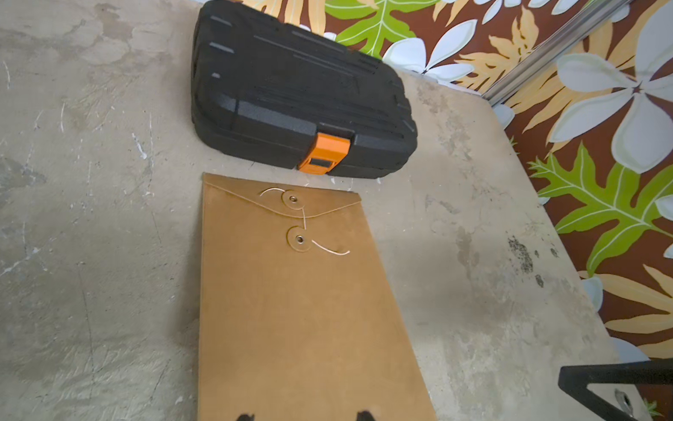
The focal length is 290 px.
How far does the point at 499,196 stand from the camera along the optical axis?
1.680ft

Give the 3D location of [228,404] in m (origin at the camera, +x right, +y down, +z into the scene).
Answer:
(-0.069, 0.115, 0.179)

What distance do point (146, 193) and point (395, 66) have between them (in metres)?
0.503

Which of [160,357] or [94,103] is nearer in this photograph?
[160,357]

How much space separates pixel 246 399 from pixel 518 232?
0.475 metres

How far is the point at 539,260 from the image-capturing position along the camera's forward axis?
487 mm

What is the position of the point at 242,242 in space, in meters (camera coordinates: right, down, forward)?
(-0.079, 0.025, 0.235)

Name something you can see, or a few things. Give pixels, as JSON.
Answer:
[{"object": "string", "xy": [330, 250]}]

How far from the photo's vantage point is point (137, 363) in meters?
0.175

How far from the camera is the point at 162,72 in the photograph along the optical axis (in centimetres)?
26.5

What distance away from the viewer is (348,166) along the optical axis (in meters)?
0.306

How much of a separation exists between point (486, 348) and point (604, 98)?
51.3 centimetres

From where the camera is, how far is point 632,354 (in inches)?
21.06

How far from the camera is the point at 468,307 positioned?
0.359m

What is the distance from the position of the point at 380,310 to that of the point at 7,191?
11.65 inches

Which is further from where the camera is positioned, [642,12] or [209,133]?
[642,12]

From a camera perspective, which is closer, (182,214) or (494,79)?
(182,214)

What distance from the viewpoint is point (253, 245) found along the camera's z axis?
23.9 centimetres
